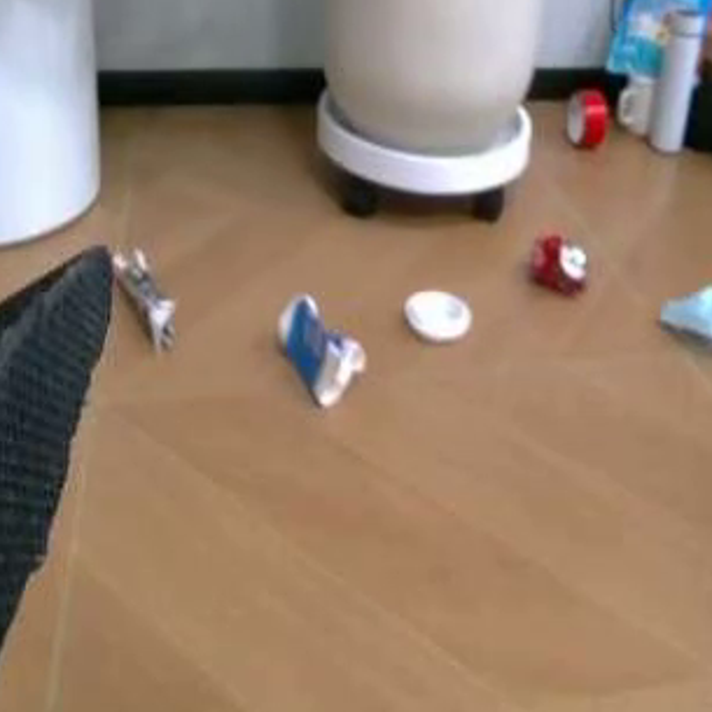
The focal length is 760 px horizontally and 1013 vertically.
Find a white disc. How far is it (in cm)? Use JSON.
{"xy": [435, 311], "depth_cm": 108.1}
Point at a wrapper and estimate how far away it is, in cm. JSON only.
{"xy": [320, 351], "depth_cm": 94.7}
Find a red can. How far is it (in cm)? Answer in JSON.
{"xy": [556, 262], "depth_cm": 114.3}
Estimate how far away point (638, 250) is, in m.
1.281
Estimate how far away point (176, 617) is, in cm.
71.1
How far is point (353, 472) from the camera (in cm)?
85.9
